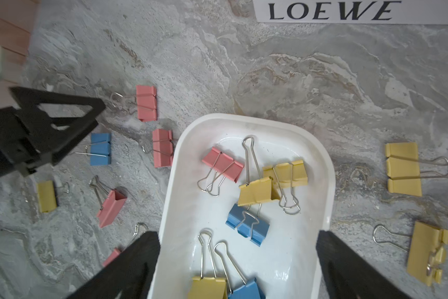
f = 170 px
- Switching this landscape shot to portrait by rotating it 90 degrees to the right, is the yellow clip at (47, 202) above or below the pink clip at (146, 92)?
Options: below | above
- above
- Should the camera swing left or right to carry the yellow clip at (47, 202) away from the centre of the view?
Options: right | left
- right
